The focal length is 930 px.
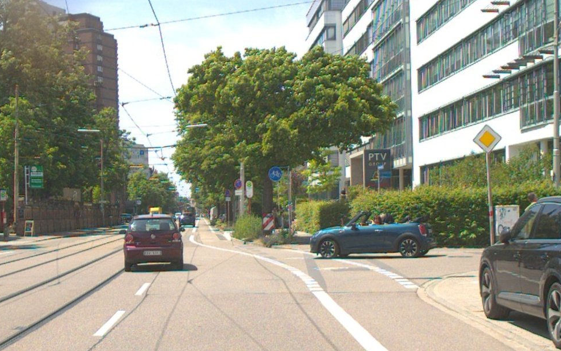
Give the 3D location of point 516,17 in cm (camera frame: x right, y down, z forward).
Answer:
(1075, -686, 4397)

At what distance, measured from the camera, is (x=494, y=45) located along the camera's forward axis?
157ft

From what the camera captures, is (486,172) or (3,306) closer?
(3,306)

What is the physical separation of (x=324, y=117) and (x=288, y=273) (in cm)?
1873

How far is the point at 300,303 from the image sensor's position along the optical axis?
649 inches

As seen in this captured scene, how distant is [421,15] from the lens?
62608 millimetres

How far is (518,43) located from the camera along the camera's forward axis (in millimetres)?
44027

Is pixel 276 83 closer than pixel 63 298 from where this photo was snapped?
No

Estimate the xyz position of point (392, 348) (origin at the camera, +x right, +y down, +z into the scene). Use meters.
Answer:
(1.35, 1.98, 11.27)

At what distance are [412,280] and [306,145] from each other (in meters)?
21.8

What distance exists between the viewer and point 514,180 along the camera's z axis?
36.0 m

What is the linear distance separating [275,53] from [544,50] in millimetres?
13057

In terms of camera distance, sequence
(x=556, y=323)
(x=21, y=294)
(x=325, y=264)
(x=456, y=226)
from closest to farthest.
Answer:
(x=556, y=323) → (x=21, y=294) → (x=325, y=264) → (x=456, y=226)

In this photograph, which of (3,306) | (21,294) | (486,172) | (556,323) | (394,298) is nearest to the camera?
(556,323)

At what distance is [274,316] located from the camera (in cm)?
1447

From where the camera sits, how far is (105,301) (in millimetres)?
16808

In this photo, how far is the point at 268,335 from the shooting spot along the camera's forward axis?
12.1 meters

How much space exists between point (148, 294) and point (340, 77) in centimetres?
2973

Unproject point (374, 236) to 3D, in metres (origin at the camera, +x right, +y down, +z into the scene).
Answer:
(2.86, 1.78, 28.54)

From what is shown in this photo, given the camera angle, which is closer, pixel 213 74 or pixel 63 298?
pixel 63 298

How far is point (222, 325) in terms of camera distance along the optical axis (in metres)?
13.1

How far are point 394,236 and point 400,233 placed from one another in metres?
0.23

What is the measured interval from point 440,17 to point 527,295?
47.2m
